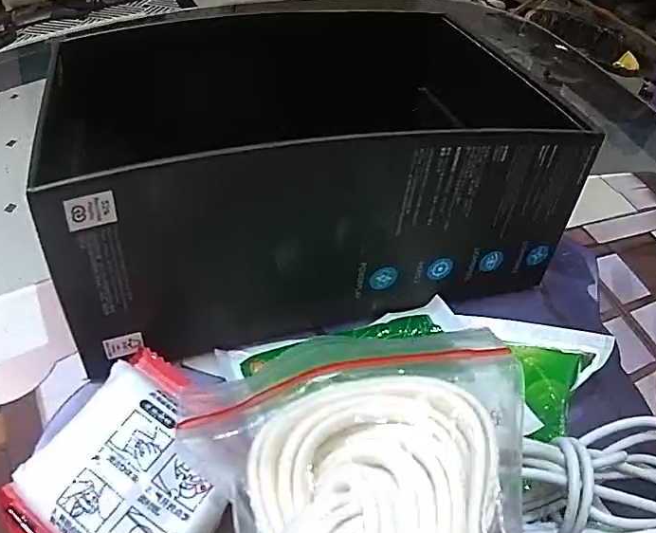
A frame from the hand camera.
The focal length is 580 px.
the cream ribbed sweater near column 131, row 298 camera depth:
not found
